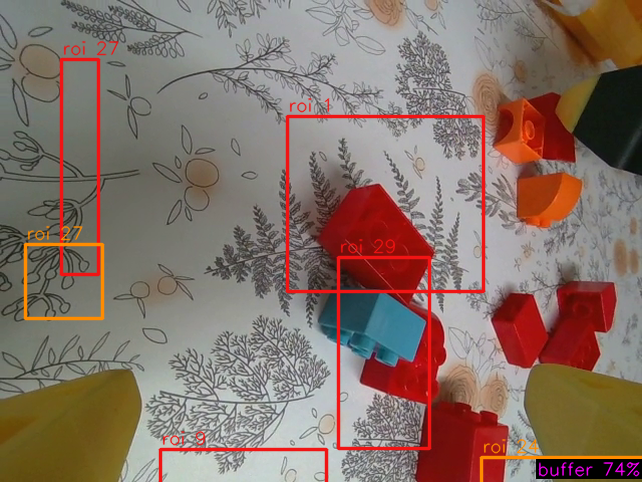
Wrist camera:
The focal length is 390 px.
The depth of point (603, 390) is 7.5 centimeters.
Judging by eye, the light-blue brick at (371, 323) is 15.3 centimeters from the camera.
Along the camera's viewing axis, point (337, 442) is 17.9 centimeters out.
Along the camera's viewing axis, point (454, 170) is 24.0 centimeters out.
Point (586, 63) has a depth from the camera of 37.0 centimeters.
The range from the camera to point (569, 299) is 30.8 centimeters.
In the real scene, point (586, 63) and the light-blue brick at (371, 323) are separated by 37.7 centimeters, point to point.
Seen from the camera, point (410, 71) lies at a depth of 22.0 centimeters.
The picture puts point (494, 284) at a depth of 26.0 centimeters.
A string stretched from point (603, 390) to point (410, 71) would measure 19.1 centimeters.
